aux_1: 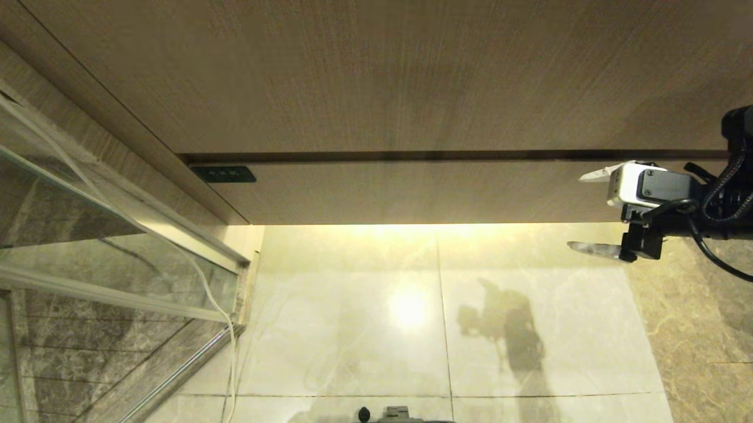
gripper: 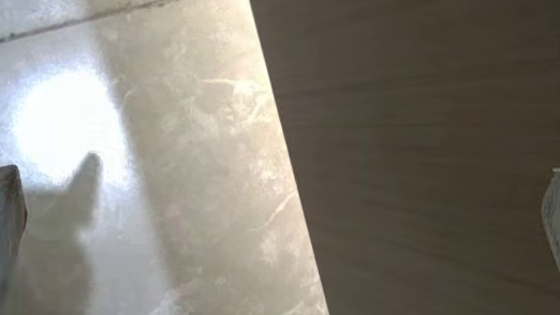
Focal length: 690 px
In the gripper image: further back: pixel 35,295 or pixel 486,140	pixel 35,295
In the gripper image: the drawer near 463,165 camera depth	269 mm
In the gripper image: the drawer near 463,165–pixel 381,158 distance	62 mm
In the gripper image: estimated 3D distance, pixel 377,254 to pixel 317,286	320 mm
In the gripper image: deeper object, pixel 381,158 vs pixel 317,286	pixel 317,286
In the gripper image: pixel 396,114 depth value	306 mm
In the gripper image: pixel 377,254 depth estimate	355 mm
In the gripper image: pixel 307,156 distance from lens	406 mm
